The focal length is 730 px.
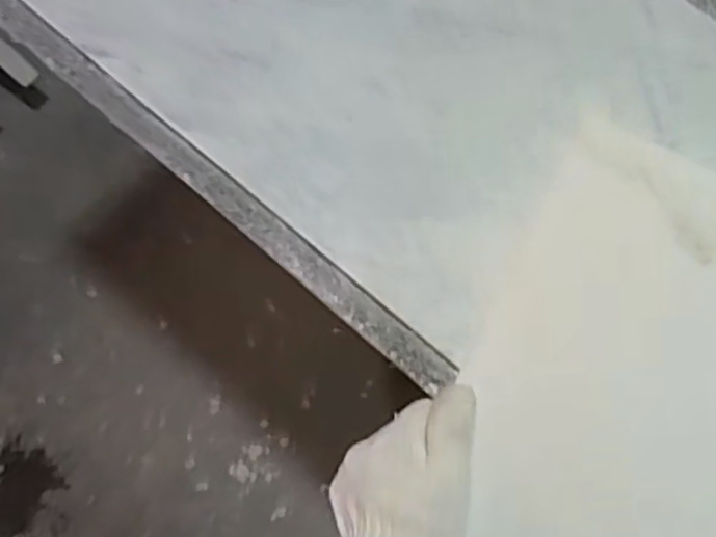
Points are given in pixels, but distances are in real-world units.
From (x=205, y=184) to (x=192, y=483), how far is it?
2.876ft

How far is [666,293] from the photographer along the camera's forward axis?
37.6 cm

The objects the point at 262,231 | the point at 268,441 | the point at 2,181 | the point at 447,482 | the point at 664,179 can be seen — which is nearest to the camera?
the point at 664,179

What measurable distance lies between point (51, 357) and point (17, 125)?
19.58 inches

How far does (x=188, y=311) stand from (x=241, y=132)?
0.872 meters

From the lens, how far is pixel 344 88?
50.5 cm

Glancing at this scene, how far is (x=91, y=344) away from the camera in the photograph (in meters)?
1.381

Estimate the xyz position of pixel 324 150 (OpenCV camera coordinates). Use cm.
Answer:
(-1.9, -8.0, 50.0)

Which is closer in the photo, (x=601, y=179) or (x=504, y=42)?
(x=601, y=179)

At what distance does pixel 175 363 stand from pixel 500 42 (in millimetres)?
990

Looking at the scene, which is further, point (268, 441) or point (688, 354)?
point (268, 441)

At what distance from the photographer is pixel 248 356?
1323mm

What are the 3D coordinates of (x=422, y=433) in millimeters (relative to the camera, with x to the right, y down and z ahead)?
(39, 95, 425)

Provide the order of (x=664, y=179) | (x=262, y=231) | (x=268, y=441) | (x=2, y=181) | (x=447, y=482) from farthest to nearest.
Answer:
(x=2, y=181)
(x=268, y=441)
(x=262, y=231)
(x=447, y=482)
(x=664, y=179)

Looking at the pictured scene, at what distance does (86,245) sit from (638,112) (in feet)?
3.907

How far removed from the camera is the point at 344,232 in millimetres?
482

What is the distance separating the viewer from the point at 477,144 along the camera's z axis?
0.476 m

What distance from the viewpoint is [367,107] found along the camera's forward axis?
1.640 feet

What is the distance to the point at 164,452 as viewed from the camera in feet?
4.284

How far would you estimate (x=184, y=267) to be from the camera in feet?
4.474

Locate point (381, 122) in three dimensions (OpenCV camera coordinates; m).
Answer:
(0.018, -0.099, 0.495)

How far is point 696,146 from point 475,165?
0.148 m
